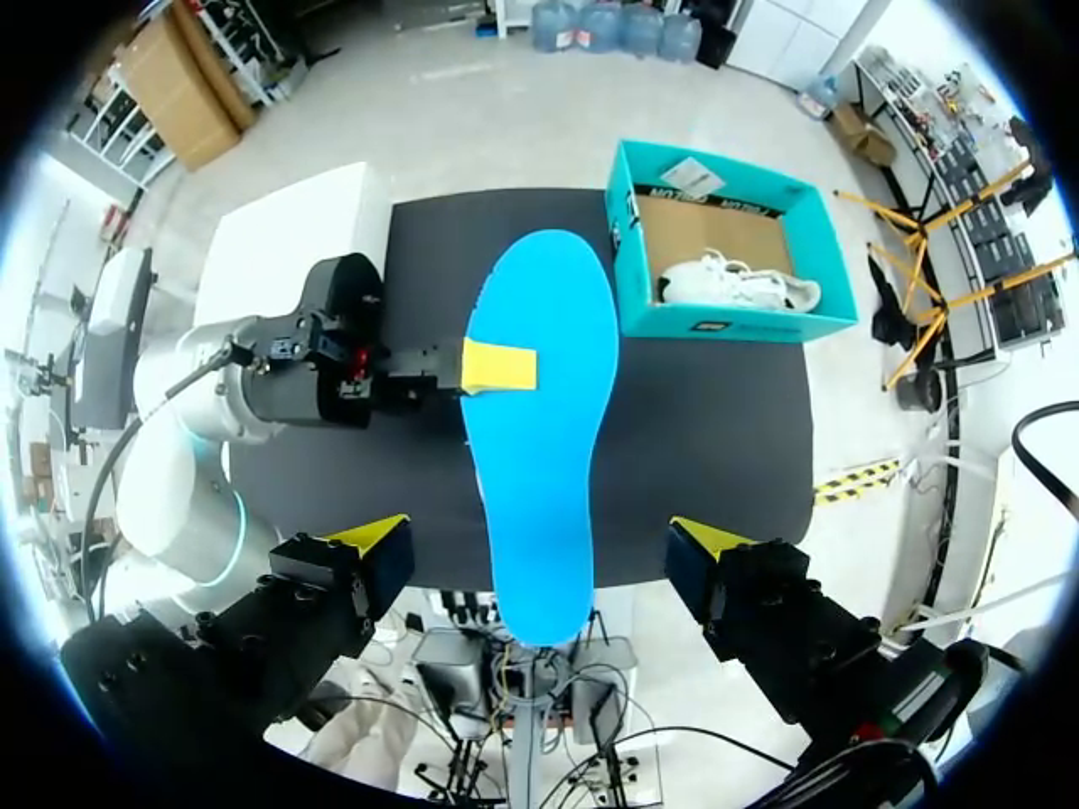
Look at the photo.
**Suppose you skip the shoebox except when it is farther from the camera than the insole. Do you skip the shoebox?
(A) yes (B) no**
B

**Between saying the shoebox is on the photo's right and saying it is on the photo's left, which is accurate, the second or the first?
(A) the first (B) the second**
A

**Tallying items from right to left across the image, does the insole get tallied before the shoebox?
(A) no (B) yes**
A

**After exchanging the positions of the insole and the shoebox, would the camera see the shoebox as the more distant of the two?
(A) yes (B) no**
B

